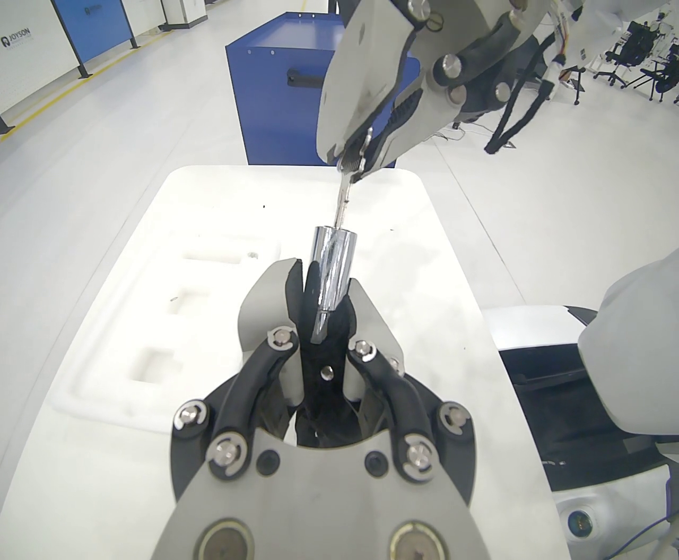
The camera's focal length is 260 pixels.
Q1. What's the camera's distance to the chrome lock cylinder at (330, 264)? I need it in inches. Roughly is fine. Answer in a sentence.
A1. From where the picture was taken, the chrome lock cylinder at (330, 264) is about 4 inches away.

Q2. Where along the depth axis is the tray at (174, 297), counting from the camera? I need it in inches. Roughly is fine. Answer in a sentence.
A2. The range from the camera to the tray at (174, 297) is 14 inches.

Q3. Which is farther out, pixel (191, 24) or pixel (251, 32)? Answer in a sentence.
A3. Comparing pixel (191, 24) with pixel (251, 32), the object at greater depth is pixel (191, 24).

